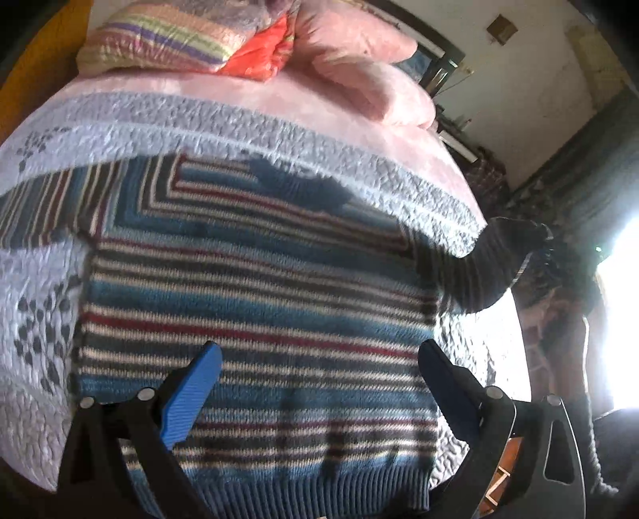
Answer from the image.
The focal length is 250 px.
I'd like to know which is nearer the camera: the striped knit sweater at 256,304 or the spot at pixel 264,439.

The spot at pixel 264,439 is closer.

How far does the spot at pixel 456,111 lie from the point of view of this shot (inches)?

It's about 54.8 in away.

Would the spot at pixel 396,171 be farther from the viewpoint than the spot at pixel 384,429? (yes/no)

Yes

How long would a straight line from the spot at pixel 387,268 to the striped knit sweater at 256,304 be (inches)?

Roughly 8.9 in.

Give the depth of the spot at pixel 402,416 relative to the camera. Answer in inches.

Roughly 11.4 in from the viewpoint.

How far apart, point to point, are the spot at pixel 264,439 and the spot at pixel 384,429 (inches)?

They're about 6.2 in apart.

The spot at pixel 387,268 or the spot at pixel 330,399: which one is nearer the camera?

The spot at pixel 330,399 is closer.

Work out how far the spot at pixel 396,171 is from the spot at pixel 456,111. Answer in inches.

Around 59.8 in.

